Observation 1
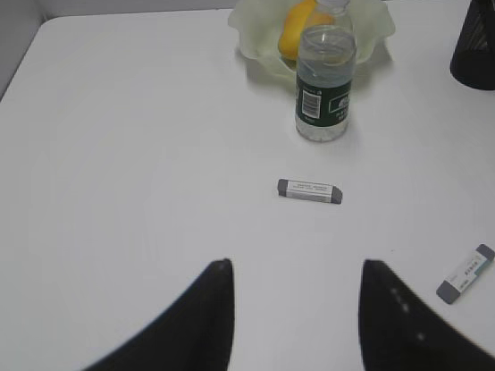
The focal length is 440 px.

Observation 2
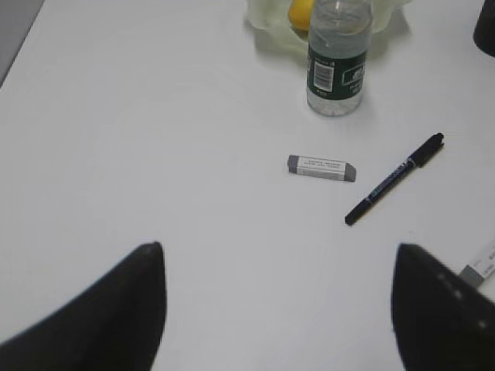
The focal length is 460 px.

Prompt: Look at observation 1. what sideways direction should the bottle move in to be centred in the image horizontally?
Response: Left.

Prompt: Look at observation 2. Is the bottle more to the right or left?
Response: Right.

